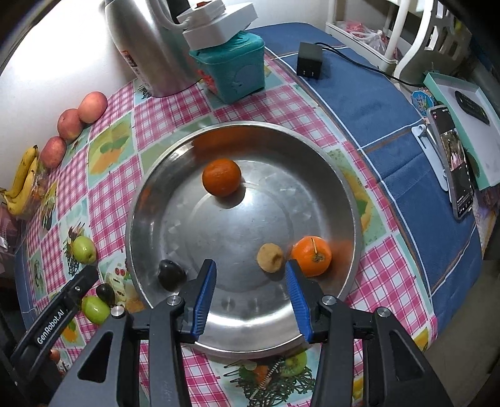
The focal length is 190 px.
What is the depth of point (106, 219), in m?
0.224
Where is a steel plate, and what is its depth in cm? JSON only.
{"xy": [328, 175], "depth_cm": 17.3}
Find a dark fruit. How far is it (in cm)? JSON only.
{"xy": [170, 274], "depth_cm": 17.7}
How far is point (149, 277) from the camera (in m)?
0.179
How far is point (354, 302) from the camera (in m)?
0.161
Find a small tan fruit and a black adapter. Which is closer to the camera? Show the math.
Small tan fruit: pixel (270, 257), depth ~ 16.7 cm
Black adapter: pixel (309, 64), depth ~ 21.1 cm
Comparison: 16.7 < 21.1
Closer: small tan fruit
